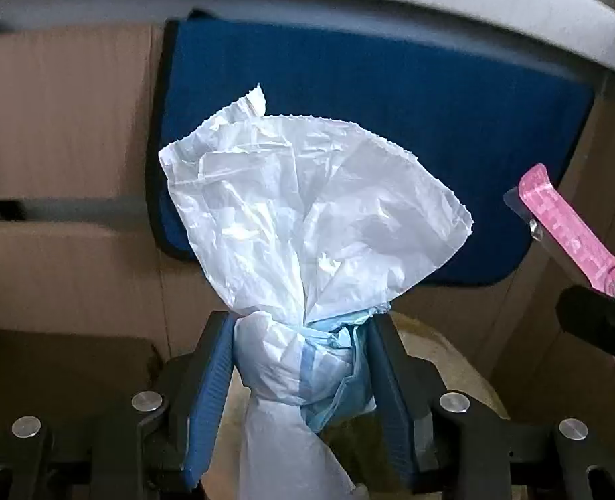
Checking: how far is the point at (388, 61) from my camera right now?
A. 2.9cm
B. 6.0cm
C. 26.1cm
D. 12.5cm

C

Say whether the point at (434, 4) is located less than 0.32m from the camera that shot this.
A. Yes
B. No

A

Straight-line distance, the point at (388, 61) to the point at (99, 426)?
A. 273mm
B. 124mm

A

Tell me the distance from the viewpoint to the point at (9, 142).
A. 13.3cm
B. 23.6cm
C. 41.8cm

B

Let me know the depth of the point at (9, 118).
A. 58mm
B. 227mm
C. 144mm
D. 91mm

B

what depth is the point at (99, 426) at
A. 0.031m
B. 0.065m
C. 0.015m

B

